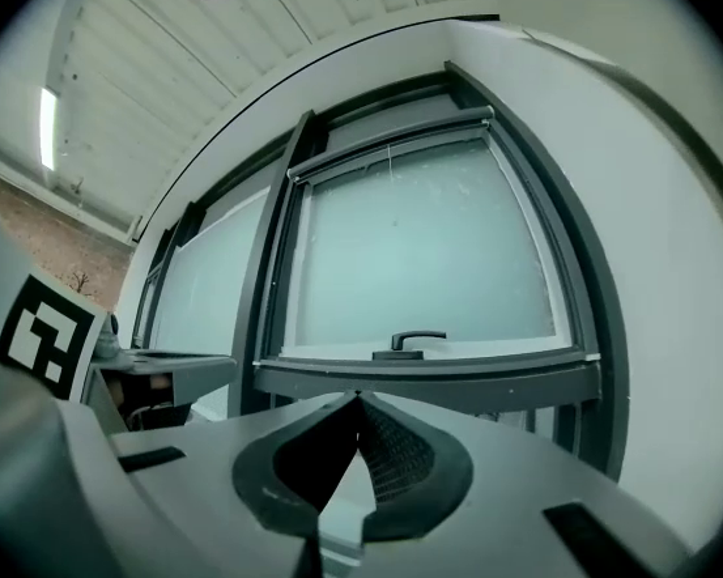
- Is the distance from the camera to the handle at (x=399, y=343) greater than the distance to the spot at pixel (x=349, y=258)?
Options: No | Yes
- No
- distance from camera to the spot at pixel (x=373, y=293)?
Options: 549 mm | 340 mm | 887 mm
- 549 mm
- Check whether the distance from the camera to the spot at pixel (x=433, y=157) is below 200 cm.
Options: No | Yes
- Yes
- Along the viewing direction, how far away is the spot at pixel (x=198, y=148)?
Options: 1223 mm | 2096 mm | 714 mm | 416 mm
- 1223 mm
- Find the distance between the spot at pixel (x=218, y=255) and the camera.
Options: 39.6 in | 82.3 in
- 39.6 in
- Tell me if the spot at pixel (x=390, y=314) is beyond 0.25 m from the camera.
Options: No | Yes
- Yes
